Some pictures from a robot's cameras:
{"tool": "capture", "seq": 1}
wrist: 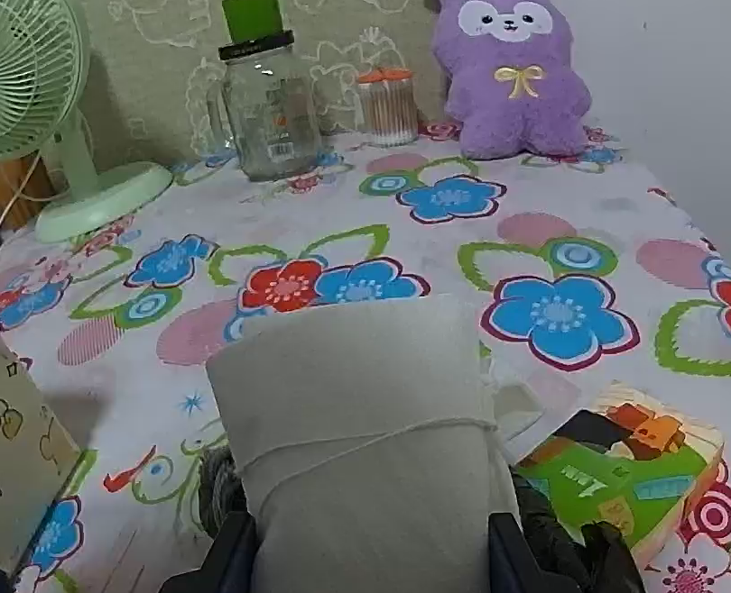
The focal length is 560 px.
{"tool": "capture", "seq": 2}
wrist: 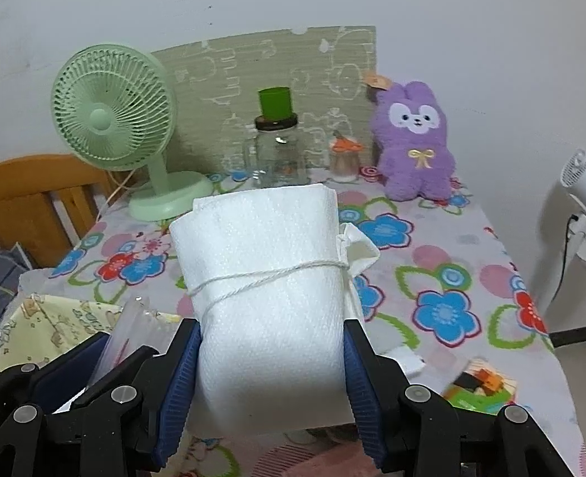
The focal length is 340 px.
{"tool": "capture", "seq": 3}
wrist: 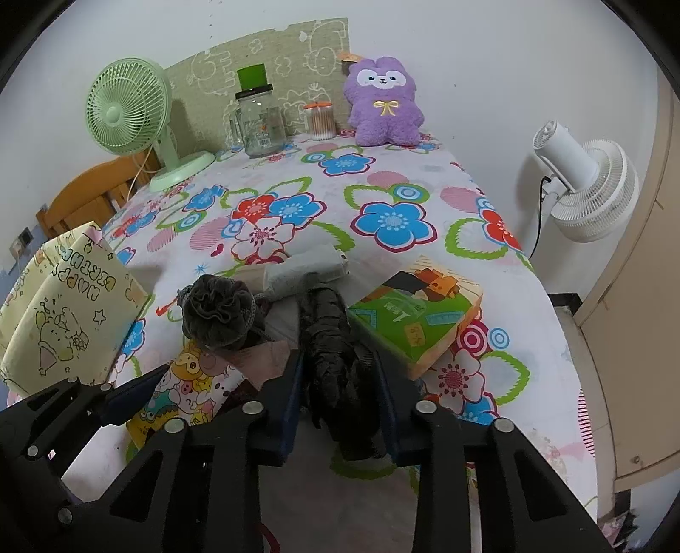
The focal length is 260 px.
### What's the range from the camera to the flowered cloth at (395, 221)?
around 9.6 inches

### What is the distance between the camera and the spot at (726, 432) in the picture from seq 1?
around 7.6 inches

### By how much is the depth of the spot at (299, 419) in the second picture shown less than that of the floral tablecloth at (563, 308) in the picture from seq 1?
7.0 inches

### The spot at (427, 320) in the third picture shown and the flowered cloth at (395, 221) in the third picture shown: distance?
around 5.5 inches

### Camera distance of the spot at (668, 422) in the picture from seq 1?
around 6.9 inches

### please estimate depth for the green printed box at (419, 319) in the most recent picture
around 5.3 inches

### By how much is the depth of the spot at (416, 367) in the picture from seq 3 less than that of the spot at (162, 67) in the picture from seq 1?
19.4 inches

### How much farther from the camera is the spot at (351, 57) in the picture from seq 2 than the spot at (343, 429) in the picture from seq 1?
18.1 inches

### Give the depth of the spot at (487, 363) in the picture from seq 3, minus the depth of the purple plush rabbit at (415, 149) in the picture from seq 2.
-15.3 inches

